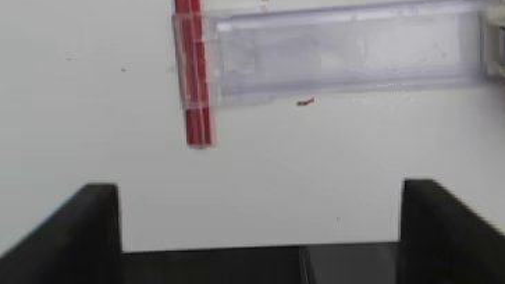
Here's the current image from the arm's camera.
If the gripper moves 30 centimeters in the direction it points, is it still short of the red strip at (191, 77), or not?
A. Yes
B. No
B. No
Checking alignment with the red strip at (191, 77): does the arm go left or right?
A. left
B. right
A. left
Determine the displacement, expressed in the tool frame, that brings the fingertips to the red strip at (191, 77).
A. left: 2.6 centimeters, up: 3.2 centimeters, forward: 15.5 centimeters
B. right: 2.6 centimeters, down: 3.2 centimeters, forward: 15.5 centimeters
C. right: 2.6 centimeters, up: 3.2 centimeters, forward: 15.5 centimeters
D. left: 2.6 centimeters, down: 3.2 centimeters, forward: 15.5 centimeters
D. left: 2.6 centimeters, down: 3.2 centimeters, forward: 15.5 centimeters
